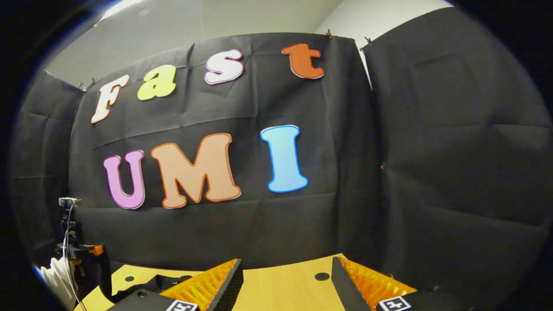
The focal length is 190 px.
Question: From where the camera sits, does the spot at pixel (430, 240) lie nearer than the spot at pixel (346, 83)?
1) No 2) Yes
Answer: 2

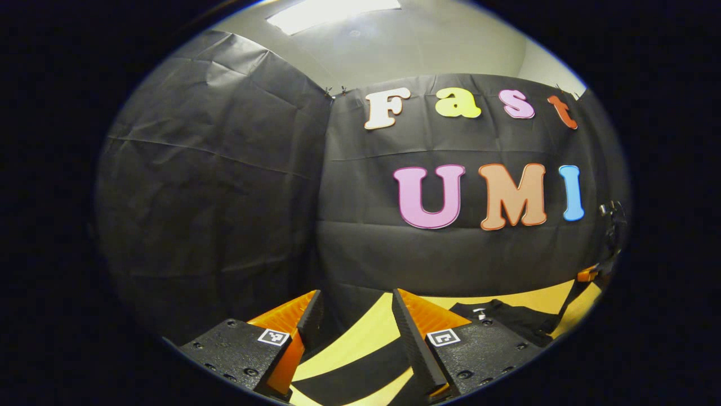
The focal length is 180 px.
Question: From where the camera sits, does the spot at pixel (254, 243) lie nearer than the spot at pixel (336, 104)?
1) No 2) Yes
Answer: 2

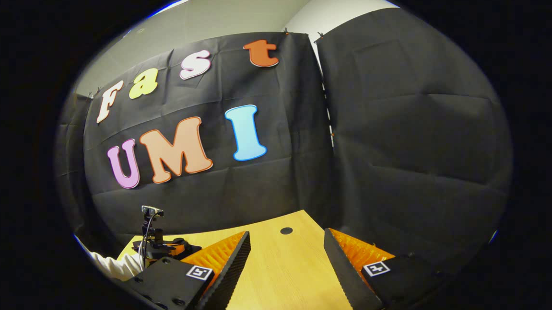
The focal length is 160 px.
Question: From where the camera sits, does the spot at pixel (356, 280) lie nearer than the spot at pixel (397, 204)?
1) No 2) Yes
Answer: 2

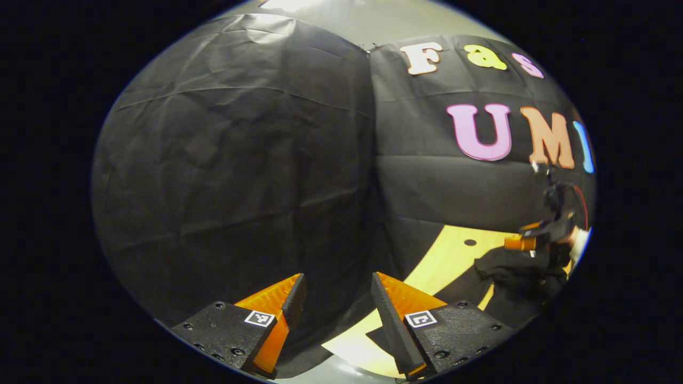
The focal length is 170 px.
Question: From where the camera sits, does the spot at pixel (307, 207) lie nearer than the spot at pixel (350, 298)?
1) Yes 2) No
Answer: 1

